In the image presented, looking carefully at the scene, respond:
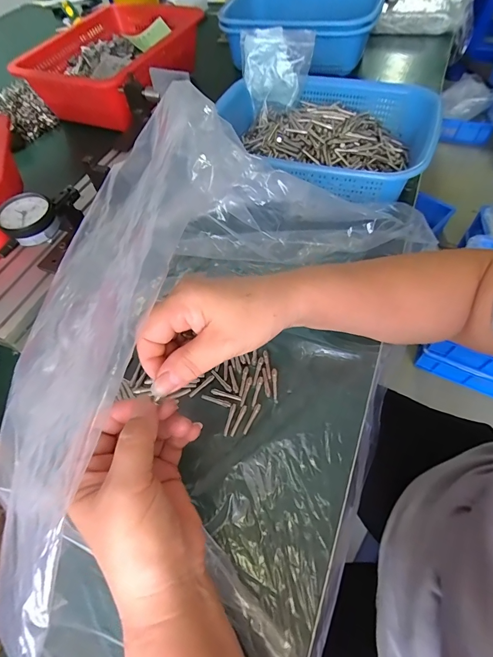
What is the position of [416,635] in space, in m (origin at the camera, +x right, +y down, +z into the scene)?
(0.154, 0.278, 0.315)

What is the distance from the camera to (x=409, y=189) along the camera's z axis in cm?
43.8

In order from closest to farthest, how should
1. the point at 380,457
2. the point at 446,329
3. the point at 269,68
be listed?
the point at 446,329
the point at 269,68
the point at 380,457

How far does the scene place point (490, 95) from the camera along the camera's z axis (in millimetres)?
1540

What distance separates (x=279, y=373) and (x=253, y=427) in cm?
5.6

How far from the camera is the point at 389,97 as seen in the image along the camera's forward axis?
0.443 m

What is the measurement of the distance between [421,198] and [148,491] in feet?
4.860

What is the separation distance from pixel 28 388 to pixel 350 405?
0.817 ft

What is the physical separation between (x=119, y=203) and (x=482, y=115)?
2.123 meters

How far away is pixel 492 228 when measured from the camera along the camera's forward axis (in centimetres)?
111.0

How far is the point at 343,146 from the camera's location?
421 mm

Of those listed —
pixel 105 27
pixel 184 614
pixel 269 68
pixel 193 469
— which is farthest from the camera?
pixel 105 27

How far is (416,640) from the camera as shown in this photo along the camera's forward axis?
0.314 meters

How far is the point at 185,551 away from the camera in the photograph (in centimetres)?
20.2

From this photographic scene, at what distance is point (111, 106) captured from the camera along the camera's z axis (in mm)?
535

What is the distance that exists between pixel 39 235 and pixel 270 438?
29.7 centimetres

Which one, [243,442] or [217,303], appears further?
[243,442]

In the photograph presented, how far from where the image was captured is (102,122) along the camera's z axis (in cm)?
57.6

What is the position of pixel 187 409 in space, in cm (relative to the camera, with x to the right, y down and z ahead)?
(-5.5, 7.5, 31.4)

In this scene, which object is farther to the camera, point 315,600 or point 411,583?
point 411,583

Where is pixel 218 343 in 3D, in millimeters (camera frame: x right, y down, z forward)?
(-19, 10, 229)

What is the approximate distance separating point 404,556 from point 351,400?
7.87 inches

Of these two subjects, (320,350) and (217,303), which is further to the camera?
(320,350)
